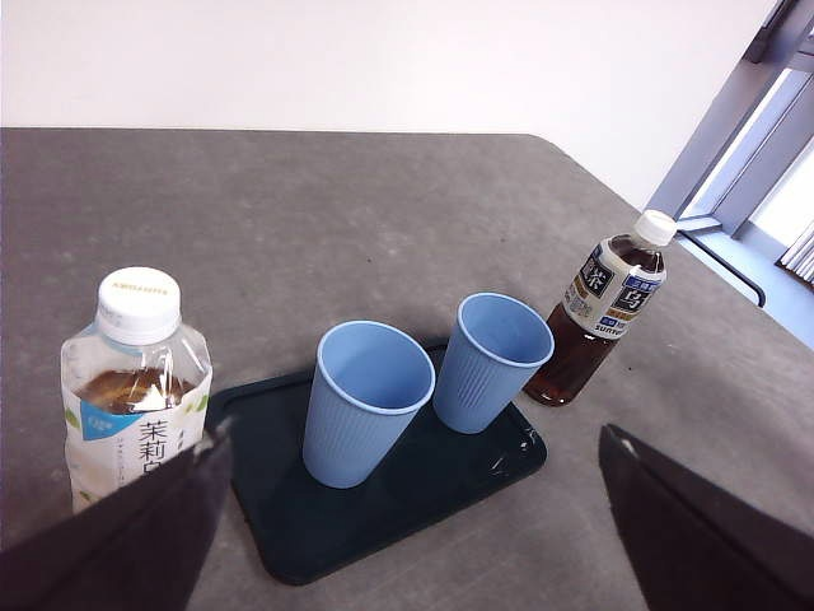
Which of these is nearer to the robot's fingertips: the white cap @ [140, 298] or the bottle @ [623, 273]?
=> white cap
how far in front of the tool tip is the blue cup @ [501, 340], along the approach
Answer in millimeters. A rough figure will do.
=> 362
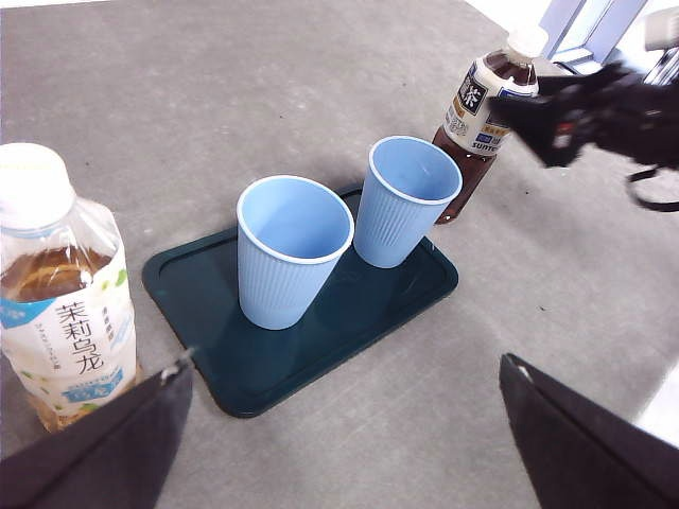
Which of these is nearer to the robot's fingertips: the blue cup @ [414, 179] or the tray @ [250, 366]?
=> tray
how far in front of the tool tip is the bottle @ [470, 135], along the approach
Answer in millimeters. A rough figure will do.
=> 363
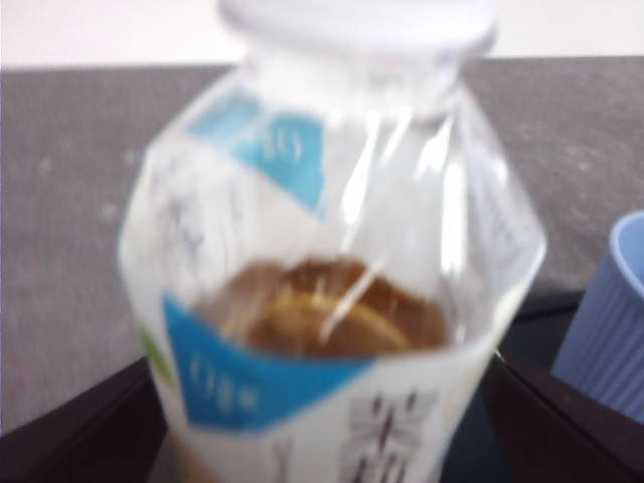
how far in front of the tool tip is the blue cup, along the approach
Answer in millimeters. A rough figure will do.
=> 42
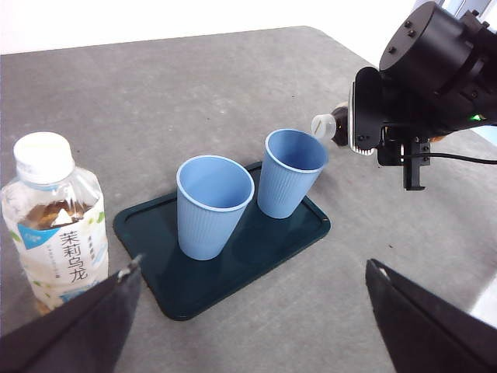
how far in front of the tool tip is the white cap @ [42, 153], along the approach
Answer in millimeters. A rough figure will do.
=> 100
